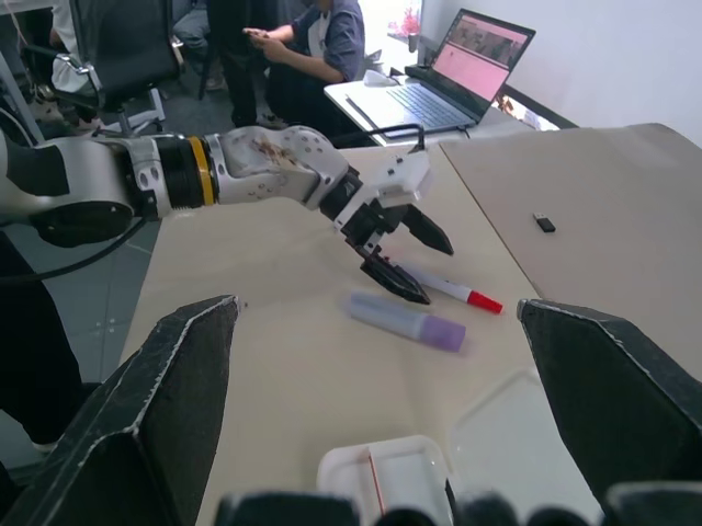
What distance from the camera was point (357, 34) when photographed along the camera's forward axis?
4.763 ft

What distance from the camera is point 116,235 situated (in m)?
0.345

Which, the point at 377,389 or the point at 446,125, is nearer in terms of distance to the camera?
the point at 377,389

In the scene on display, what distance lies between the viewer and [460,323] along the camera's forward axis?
39.5cm

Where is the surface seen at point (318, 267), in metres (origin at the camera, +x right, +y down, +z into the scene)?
(-0.028, 0.004, 0.447)

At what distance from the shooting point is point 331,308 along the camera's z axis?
407 mm

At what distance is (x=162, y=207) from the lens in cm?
34.8

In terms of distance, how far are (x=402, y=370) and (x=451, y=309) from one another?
0.282 feet

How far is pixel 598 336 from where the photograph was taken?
0.242ft

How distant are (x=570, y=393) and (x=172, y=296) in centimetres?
39.2

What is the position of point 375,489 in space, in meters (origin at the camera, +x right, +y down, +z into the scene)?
(0.020, 0.147, 0.283)

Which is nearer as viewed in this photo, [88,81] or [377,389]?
[377,389]

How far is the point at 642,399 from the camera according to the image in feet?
0.213

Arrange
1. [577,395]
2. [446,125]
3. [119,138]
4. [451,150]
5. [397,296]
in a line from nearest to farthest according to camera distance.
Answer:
[577,395] < [119,138] < [397,296] < [451,150] < [446,125]

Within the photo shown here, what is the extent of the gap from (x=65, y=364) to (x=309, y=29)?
4.340ft

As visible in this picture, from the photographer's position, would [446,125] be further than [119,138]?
Yes

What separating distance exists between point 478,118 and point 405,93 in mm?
255

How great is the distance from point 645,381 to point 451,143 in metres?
0.645

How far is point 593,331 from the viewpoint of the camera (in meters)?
0.075

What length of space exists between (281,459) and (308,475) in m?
0.022

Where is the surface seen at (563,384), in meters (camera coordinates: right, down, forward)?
(0.043, 0.024, 0.085)

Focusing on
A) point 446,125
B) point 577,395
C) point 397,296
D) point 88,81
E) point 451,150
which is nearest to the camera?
point 577,395

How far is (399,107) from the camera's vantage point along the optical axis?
1.153m
